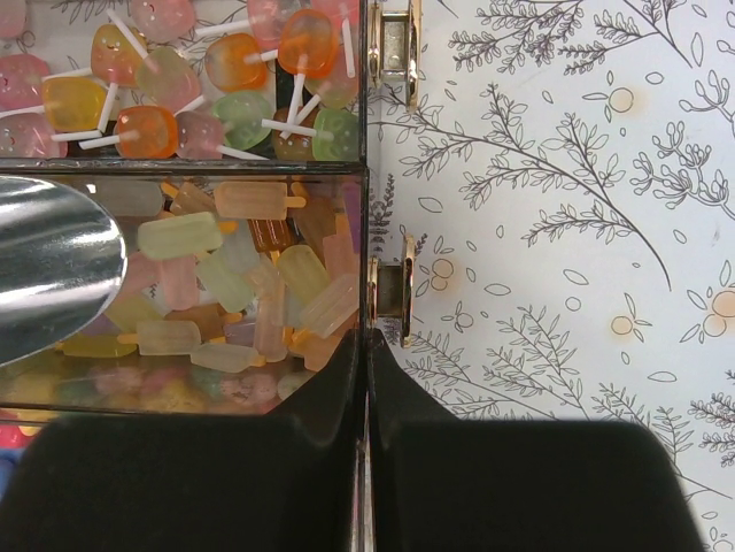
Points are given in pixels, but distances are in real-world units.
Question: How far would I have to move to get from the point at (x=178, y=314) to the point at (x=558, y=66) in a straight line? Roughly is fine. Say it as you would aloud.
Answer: eighteen centimetres

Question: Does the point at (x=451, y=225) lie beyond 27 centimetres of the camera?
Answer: no

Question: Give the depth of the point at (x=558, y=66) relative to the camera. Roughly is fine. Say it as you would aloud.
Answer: seventeen centimetres

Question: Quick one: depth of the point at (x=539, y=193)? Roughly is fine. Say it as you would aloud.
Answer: eighteen centimetres

